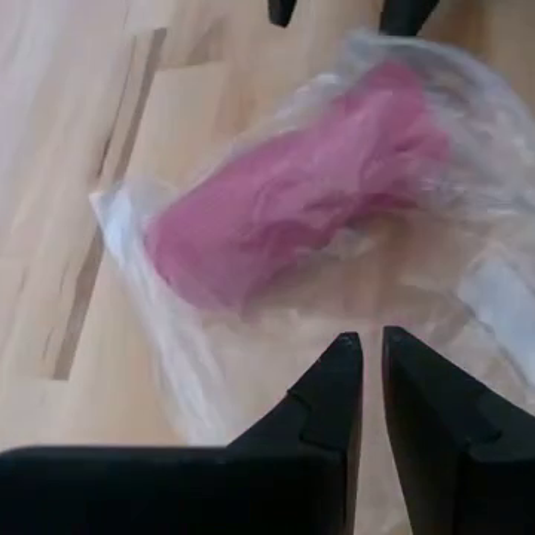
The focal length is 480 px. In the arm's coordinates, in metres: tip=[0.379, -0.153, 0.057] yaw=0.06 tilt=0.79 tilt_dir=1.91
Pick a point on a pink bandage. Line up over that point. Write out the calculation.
Pink bandage: at (293, 195)
Going straight down, the gripper lands at: (405, 398)
Offset right in the image ≈ -0.032 m
Offset up in the image ≈ 0.069 m
Image right, in the arm's axes = (cos(yaw), sin(yaw)) = (cos(0.06), sin(0.06)) = (0.998, 0.060)
Image up, in the arm's axes = (-sin(yaw), cos(yaw)) = (-0.060, 0.998)
Move = offset right × image right + offset up × image up = -0.032 × (0.998, 0.060) + 0.069 × (-0.060, 0.998) = (-0.036, 0.067) m
Goal = tip + move = (0.379, -0.153) + (-0.036, 0.067) = (0.343, -0.086) m
Distance to move = √((-0.036)² + 0.067²) = 0.076 m
Lined up to begin with (within 0.02 m)? 0.076 ≥ 0.02, so no
